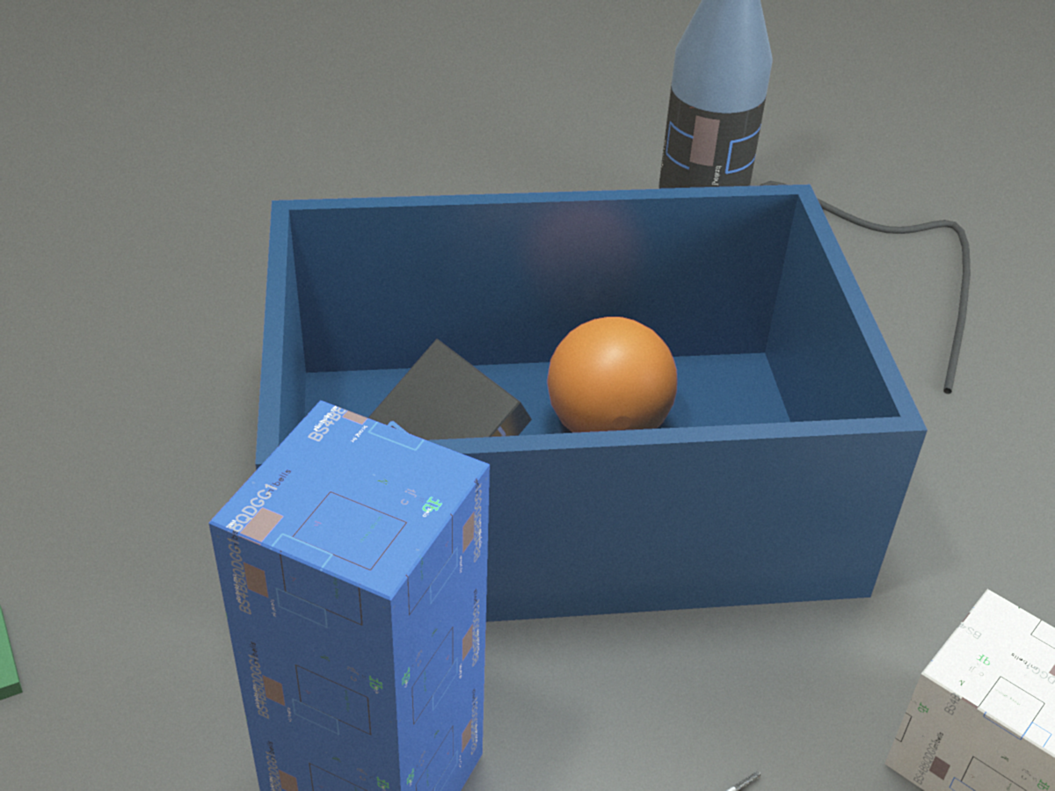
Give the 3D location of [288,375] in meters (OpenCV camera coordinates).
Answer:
(-0.118, -0.010, 0.646)

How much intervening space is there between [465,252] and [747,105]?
20.9 cm

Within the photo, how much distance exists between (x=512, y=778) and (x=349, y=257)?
0.982 ft

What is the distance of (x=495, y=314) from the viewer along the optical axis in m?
0.77

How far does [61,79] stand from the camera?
3.370ft

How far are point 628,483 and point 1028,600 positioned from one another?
0.778ft

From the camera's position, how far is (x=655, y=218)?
73.0 cm

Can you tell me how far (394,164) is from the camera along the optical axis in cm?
95.5

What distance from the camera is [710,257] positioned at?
754 mm

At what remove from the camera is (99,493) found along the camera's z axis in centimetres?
70.6

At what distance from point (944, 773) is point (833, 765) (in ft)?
0.16

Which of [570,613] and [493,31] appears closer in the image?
[570,613]

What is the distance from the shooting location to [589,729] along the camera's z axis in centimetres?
60.8

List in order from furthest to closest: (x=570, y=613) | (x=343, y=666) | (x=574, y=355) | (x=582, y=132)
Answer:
(x=582, y=132), (x=574, y=355), (x=570, y=613), (x=343, y=666)

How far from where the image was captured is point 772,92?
1.05m

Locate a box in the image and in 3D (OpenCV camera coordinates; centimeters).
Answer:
(359, 607), at (-5.6, 7.0, 43.3)

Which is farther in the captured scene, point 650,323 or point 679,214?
point 650,323

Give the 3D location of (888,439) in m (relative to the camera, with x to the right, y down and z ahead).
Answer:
(0.164, 0.020, 0.593)
